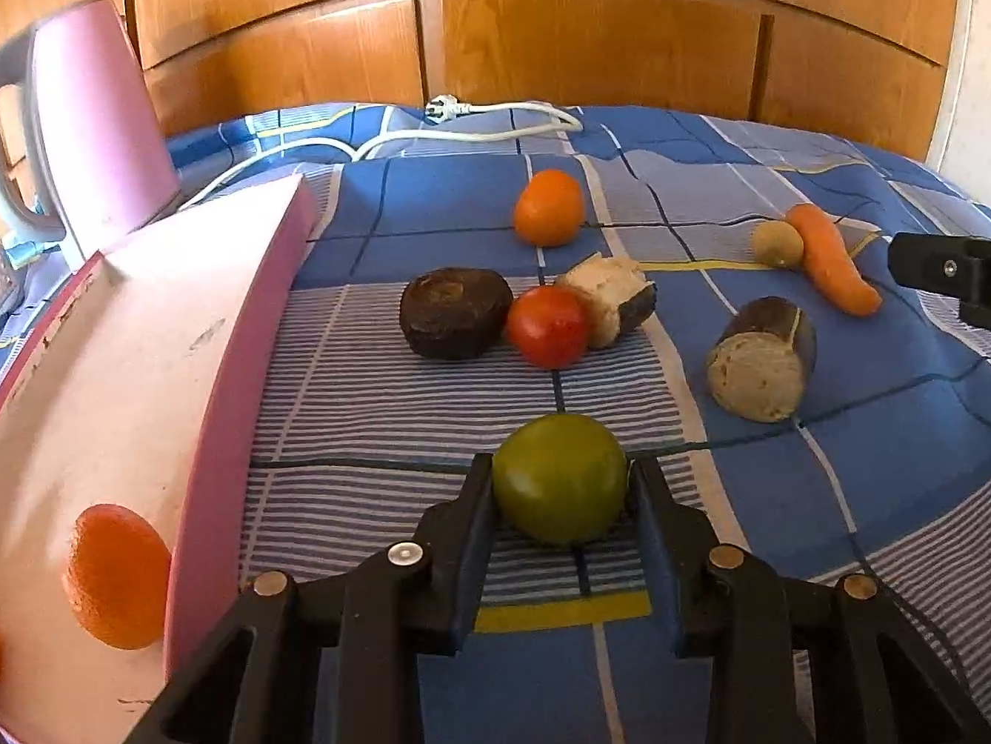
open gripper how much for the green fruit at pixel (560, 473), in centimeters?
Around 3.2 centimeters, I'd say.
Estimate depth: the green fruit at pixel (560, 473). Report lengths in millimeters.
Its depth is about 98 millimeters.
